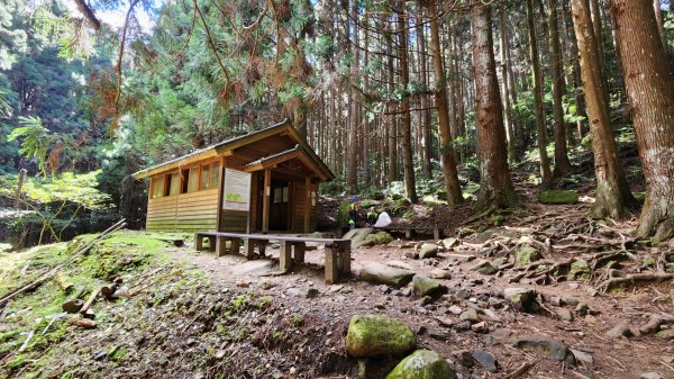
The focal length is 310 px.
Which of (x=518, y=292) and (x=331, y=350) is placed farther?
(x=518, y=292)

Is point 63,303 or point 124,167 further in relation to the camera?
point 124,167

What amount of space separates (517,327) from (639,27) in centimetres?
526

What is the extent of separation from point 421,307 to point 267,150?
31.1 feet

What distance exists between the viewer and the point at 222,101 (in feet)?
14.2

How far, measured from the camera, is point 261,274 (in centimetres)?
473

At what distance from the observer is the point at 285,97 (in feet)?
39.3

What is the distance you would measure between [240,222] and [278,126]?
376 centimetres

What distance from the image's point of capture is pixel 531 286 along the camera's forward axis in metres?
4.24

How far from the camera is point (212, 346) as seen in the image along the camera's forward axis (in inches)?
126

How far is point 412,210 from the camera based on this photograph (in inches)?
445

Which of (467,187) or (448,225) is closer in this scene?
(448,225)

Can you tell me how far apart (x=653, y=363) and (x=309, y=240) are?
3588 mm

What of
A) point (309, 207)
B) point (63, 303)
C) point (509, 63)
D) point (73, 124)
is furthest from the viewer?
point (73, 124)

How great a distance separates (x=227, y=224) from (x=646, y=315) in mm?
9641

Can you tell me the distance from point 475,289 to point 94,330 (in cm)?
512

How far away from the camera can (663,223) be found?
14.5 ft

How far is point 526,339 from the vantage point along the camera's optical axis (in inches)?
106

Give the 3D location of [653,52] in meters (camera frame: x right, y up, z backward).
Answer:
(4.90, 2.12, -4.83)

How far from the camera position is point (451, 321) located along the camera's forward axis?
3.01 metres

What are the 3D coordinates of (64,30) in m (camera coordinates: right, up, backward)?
(-2.94, 1.71, -3.37)

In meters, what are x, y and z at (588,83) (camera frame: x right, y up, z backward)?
(4.95, 2.08, -6.14)

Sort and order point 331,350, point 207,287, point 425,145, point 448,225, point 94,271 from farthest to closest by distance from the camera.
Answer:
point 425,145
point 448,225
point 94,271
point 207,287
point 331,350
